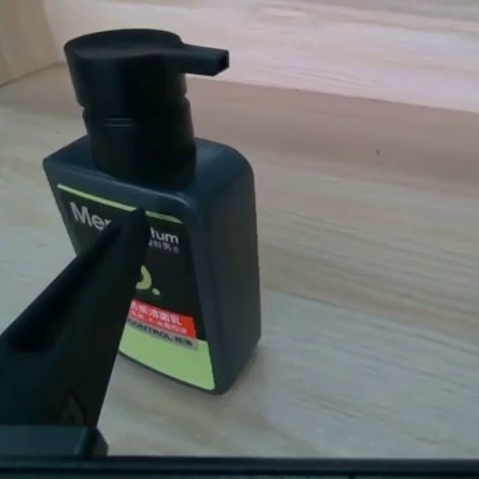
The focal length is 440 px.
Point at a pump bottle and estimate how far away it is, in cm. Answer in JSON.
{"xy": [164, 253], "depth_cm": 14.7}
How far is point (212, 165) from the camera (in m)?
0.149
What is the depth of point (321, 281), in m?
0.242
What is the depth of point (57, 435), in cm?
6.1
